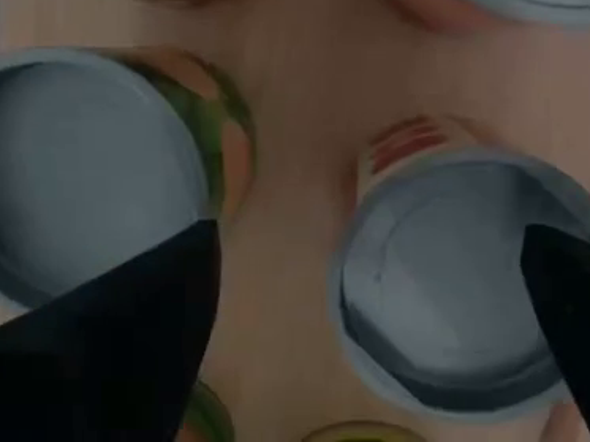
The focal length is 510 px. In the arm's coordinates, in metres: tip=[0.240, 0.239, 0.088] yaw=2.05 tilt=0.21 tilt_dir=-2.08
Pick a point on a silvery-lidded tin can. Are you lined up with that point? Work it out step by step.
Silvery-lidded tin can: pixel (464, 274)
Where the gripper would land: (387, 240)
Offset right in the image ≈ 0.018 m
Offset up in the image ≈ -0.009 m
Image right, in the arm's axes = (cos(yaw), sin(yaw)) = (cos(2.05), sin(2.05)) = (-0.461, 0.887)
Image up, in the arm's axes = (-sin(yaw), cos(yaw)) = (-0.887, -0.461)
Move = offset right × image right + offset up × image up = 0.018 × (-0.461, 0.887) + (-0.009) × (-0.887, -0.461) = (0.000, 0.020) m
Target = tip + move = (0.240, 0.239) + (0.000, 0.020) = (0.240, 0.259) m
Distance to move = √(0.000² + 0.020²) = 0.02000 m
Lined up (within 0.02 m)? 0.02000 ≥ 0.02, so no
